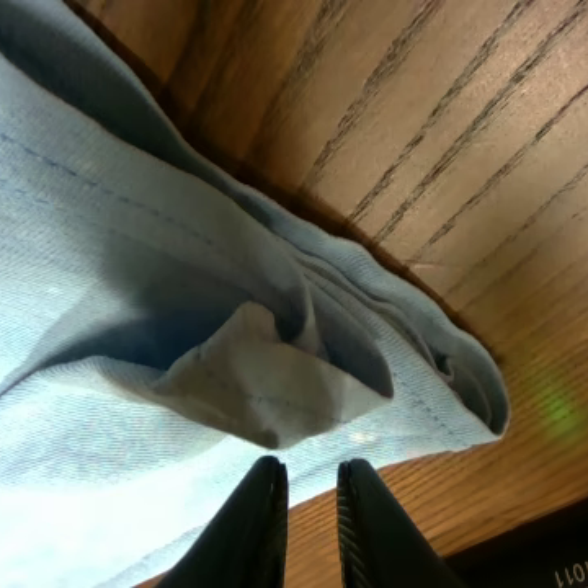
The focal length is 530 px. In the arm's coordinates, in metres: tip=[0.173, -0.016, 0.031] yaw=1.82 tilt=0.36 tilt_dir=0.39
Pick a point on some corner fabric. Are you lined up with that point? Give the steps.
Corner fabric: at (84, 327)
Where the gripper would land: (304, 376)
Offset right in the picture ~ -0.047 m
Offset up in the picture ~ 0.006 m
Picture right, in the arm's axes = (cos(yaw), sin(yaw)) = (cos(1.82), sin(1.82)) = (-0.247, 0.969)
Picture up, in the arm's axes = (-sin(yaw), cos(yaw)) = (-0.969, -0.247)
Move = offset right * picture right + offset up * picture up = -0.047 * (-0.247, 0.969) + 0.006 * (-0.969, -0.247) = (0.006, -0.047) m
New position = tip + move = (0.173, -0.016) + (0.006, -0.047) = (0.179, -0.063) m
Length of the move = sqrt(0.006**2 + (-0.047)**2) = 0.047 m
Lined up (within 0.02 m)? 0.047 >= 0.02, so no
